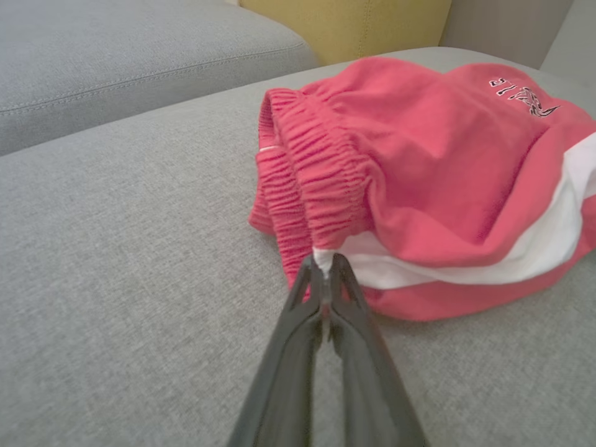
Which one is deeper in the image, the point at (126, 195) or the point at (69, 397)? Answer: The point at (126, 195) is farther.
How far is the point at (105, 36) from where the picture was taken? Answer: 449 millimetres or so.
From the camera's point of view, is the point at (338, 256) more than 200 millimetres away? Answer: no
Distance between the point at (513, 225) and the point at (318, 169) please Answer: 71 millimetres
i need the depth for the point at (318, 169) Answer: Roughly 92 millimetres.
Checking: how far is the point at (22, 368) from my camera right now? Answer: Its depth is about 103 millimetres.
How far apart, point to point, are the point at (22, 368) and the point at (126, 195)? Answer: That's roughly 91 millimetres.
